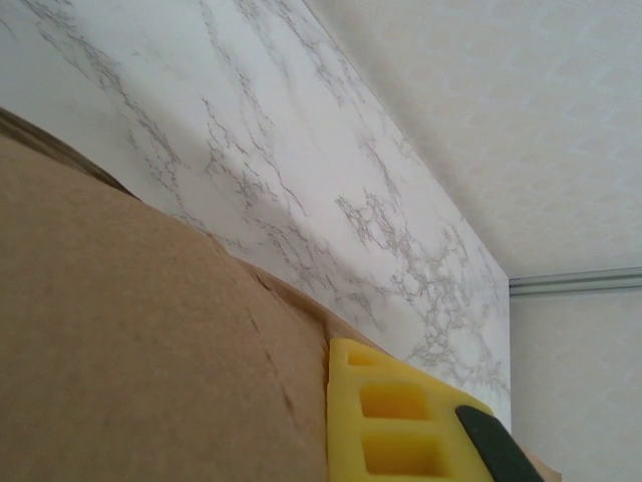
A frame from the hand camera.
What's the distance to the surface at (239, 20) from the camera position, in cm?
31.3
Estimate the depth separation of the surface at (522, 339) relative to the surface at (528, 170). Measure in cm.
23.6
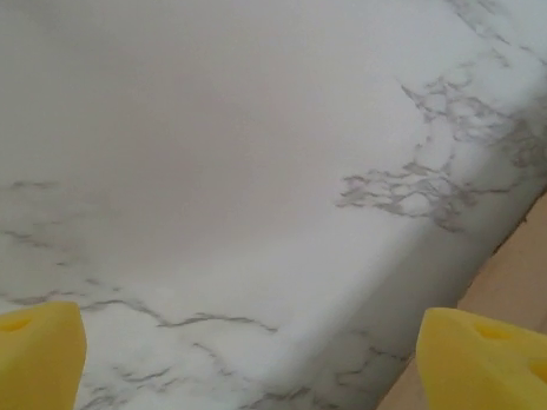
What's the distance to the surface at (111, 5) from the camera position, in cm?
13.5
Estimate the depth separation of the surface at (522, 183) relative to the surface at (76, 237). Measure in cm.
8.4
